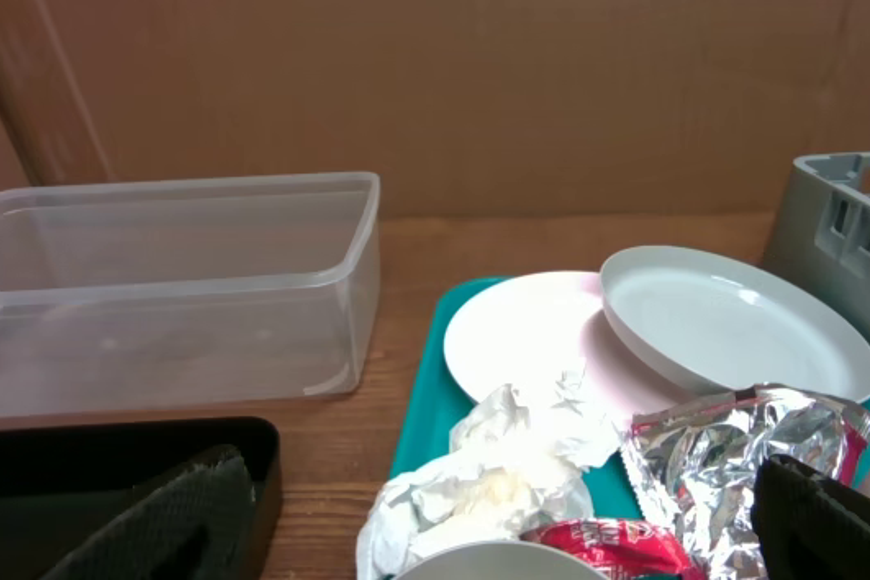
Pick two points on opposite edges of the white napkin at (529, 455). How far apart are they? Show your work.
Real size ≈ 11.9 cm
Opposite edges: (376, 500), (620, 430)
Size in pixels = √((620 - 376)² + (500 - 430)²) = 254 px
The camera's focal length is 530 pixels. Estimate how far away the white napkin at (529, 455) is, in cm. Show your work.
Depth = focal length × real size / size in pixels = 530 × 11.9 / 254 = 24.8 cm
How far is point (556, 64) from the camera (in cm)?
54.8
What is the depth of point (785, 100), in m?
0.564
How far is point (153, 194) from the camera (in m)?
0.440
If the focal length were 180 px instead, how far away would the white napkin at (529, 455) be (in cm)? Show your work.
Depth = focal length × real size / size in pixels = 180 × 11.9 / 254 = 8.4 cm
